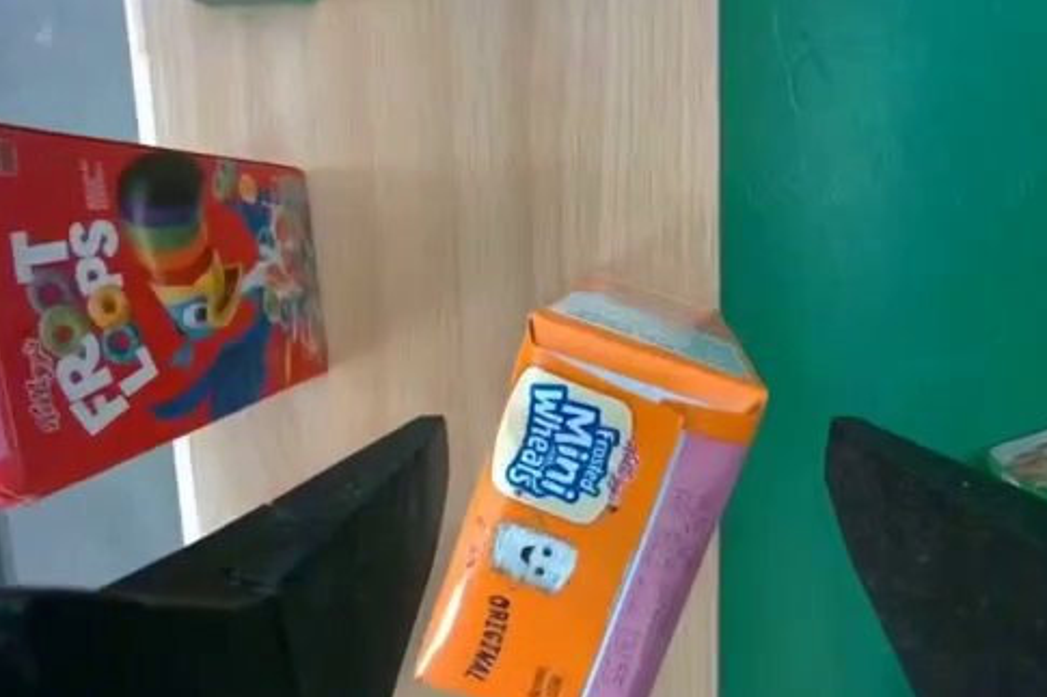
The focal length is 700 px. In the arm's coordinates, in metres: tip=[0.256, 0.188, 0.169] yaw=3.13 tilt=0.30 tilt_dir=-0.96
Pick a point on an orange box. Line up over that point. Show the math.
Orange box: at (640, 393)
Going straight down, the gripper lands at: (641, 444)
Offset right in the picture ≈ 0.000 m
Offset up in the picture ≈ 0.008 m
Picture right, in the arm's axes = (cos(yaw), sin(yaw)) = (cos(3.13), sin(3.13)) = (-1.000, 0.012)
Picture up, in the arm's axes = (-sin(yaw), cos(yaw)) = (-0.012, -1.000)
Move = offset right × picture right + offset up × picture up = 0.000 × (-1.000, 0.012) + 0.008 × (-0.012, -1.000) = (0.000, -0.008) m
New position = tip + move = (0.256, 0.188) + (0.000, -0.008) = (0.256, 0.180) m
Length of the move = √(0.000² + (-0.008)²) = 0.008 m
Already lined up (within 0.02 m)? 0.008 < 0.02, so yes
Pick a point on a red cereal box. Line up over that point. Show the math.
Red cereal box: at (102, 298)
Going straight down, the gripper lands at: (641, 444)
Offset right in the picture ≈ -0.120 m
Offset up in the picture ≈ 0.020 m
Picture right, in the arm's axes = (cos(yaw), sin(yaw)) = (cos(3.13), sin(3.13)) = (-1.000, 0.012)
Picture up, in the arm's axes = (-sin(yaw), cos(yaw)) = (-0.012, -1.000)
Move = offset right × picture right + offset up × picture up = -0.120 × (-1.000, 0.012) + 0.020 × (-0.012, -1.000) = (0.120, -0.021) m
New position = tip + move = (0.256, 0.188) + (0.120, -0.021) = (0.376, 0.167) m
Length of the move = √(0.120² + (-0.021)²) = 0.122 m
Already lined up (within 0.02 m)? 0.122 ≥ 0.02, so no
